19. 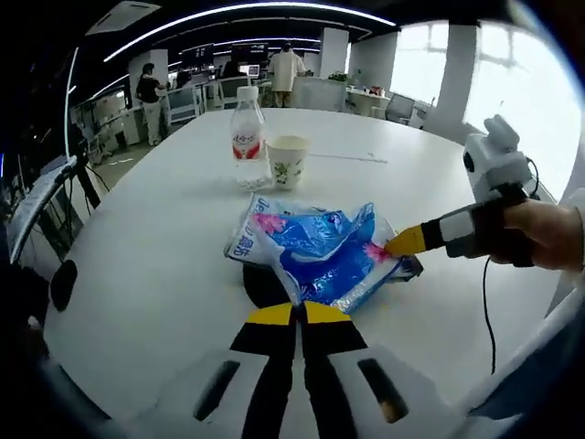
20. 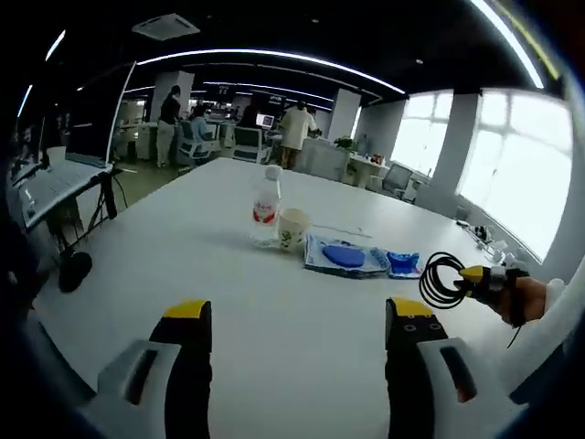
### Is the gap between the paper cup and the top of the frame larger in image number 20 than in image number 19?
yes

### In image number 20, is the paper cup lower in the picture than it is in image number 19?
yes

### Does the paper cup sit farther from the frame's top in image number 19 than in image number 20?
no

